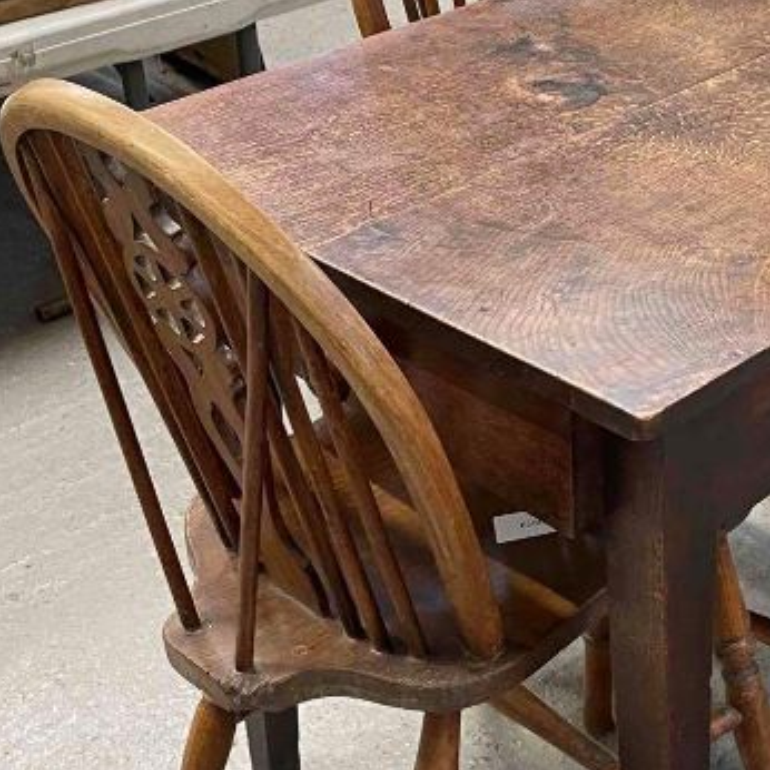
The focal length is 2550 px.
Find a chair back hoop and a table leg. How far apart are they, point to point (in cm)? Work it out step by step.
Chair back hoop: at (245, 379), depth ~ 192.9 cm
Table leg: at (662, 748), depth ~ 204.7 cm
Difference across the image ~ 42.8 cm
Depth difference = 204.7 - 192.9 = 11.8 cm
Straight-line distance = sqrt(difference across the image**2 + depth difference**2) = sqrt(42.8**2 + 11.8**2) = 44.4 cm
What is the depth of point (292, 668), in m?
2.117
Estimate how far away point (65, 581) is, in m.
2.999
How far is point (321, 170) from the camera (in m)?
2.183
